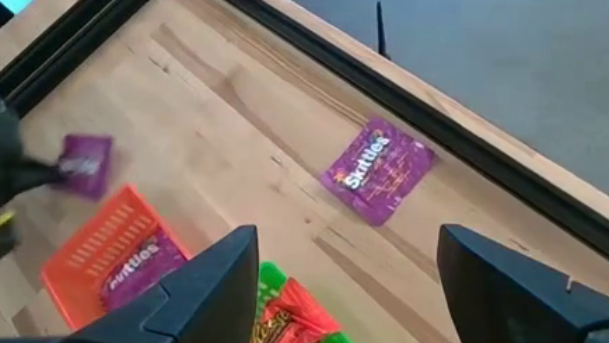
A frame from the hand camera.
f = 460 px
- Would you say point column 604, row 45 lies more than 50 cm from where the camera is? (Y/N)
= Y
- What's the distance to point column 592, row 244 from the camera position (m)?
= 0.338
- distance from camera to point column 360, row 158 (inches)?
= 16.6
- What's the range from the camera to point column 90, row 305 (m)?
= 0.416
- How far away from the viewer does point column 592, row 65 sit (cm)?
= 130.3
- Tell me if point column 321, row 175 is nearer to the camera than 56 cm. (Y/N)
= Y
